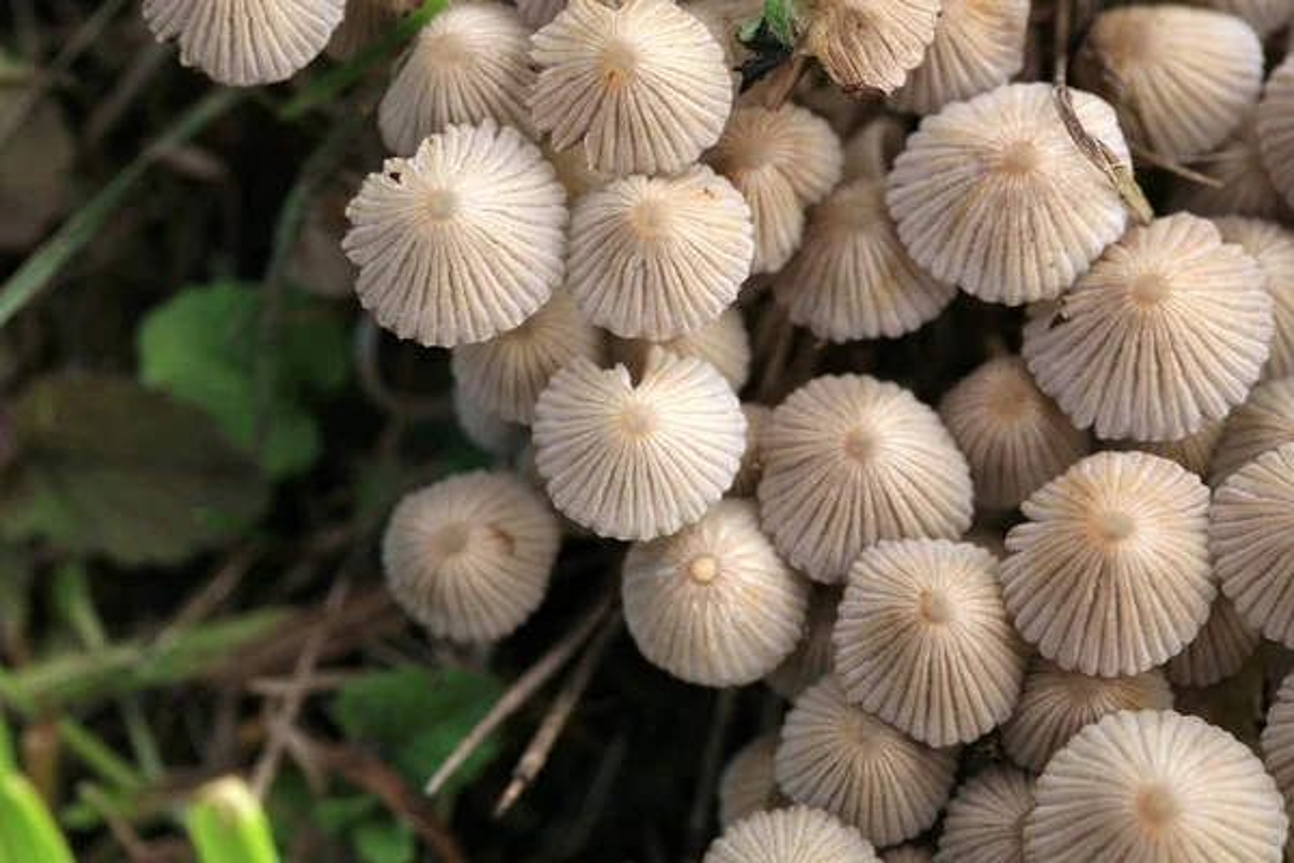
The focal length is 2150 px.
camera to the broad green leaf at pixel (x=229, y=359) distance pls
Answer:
5.5 inches
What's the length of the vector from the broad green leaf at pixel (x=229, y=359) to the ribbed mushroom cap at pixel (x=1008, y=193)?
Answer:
2.3 inches
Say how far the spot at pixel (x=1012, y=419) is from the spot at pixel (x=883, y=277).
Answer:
0.4 inches
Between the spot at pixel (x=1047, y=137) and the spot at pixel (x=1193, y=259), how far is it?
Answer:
0.4 inches
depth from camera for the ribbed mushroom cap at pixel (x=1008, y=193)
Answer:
4.1 inches
